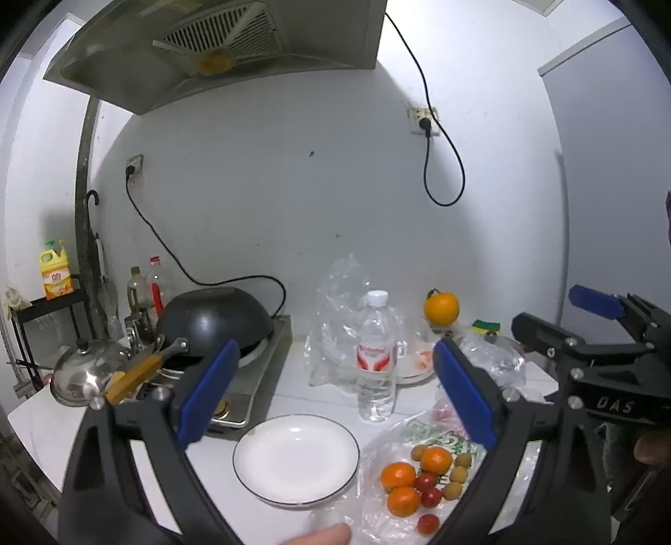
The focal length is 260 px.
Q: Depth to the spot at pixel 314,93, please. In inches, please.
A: Depth: 24.9 inches.
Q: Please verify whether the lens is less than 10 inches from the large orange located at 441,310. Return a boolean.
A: False
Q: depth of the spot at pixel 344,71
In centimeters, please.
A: Looks like 61.5 centimeters.
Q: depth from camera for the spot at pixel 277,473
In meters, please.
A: 0.269 meters, roughly.
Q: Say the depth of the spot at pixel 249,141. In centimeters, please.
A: I'd say 66.5 centimeters.
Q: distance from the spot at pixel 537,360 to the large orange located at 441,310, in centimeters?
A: 57.8 centimeters
